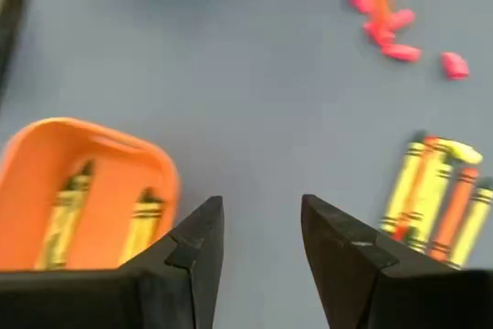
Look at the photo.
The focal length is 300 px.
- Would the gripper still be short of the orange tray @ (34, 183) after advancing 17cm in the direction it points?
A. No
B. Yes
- A
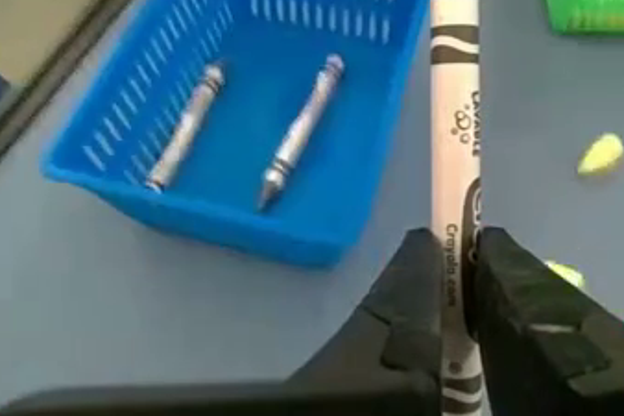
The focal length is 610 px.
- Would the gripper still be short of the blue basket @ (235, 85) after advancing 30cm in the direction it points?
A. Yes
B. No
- B
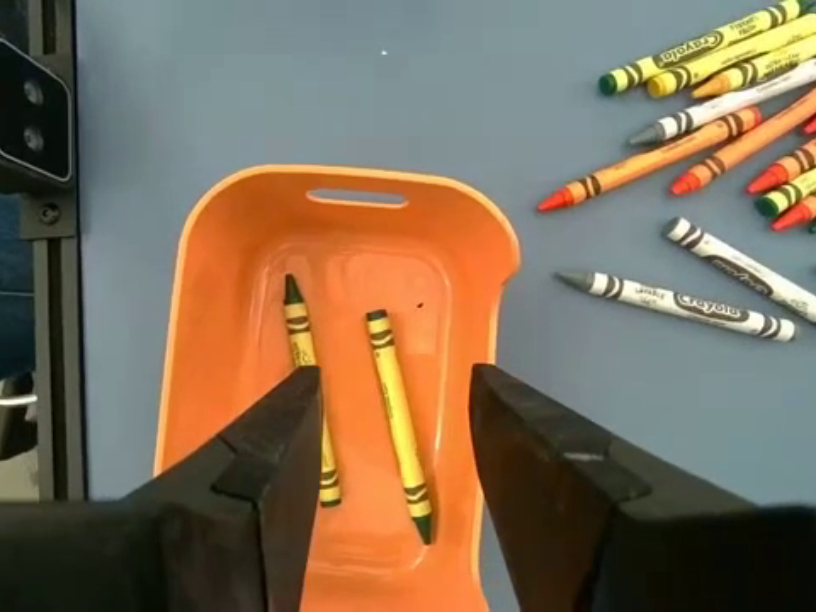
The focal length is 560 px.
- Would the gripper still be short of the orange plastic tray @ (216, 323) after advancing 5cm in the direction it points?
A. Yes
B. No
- A
